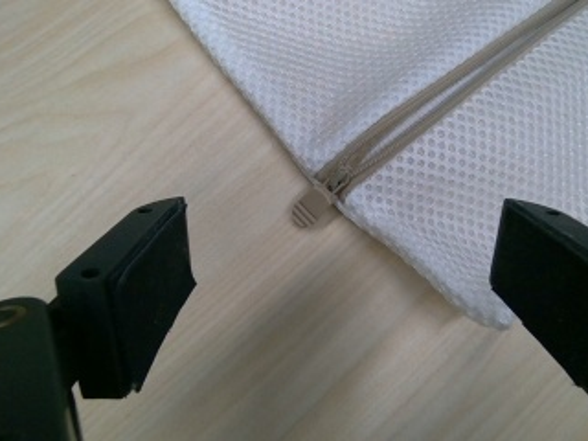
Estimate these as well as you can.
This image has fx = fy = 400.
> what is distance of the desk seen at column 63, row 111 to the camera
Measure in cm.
16.1 cm
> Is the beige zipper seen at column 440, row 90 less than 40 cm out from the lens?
yes
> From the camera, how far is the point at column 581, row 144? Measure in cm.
16.3 cm
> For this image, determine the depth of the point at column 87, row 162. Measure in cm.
15.7 cm
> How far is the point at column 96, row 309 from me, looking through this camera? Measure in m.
0.068 m
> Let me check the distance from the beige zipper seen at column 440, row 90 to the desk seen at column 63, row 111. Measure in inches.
6.0 in
